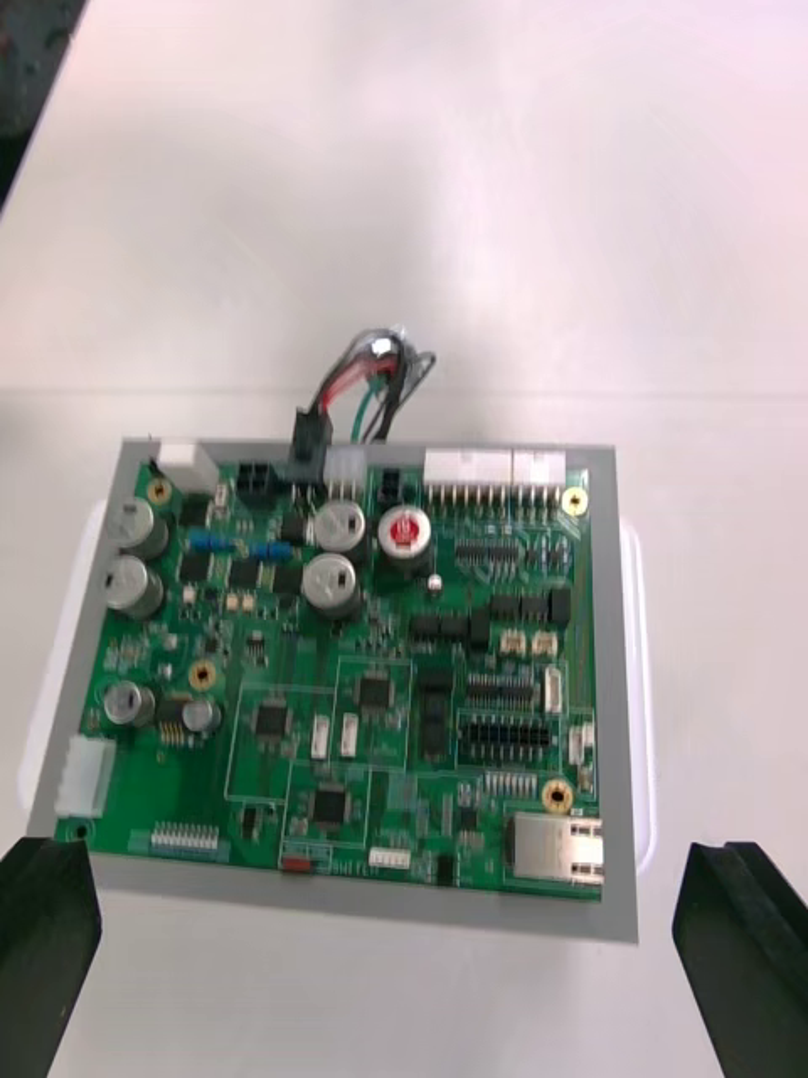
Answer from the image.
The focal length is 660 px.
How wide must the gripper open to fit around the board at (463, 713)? approximately 173 mm
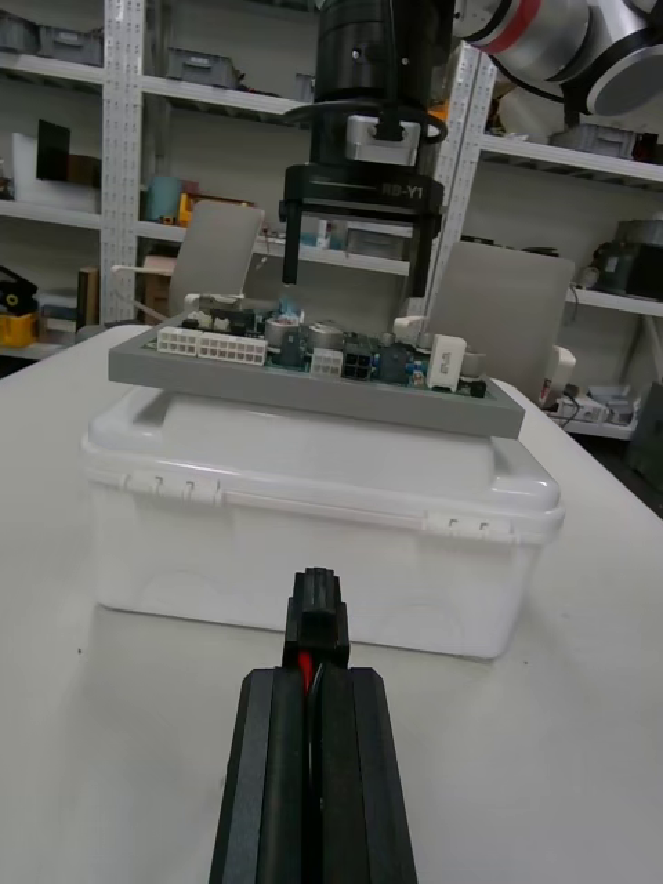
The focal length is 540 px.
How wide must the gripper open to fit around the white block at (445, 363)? approximately 15 mm
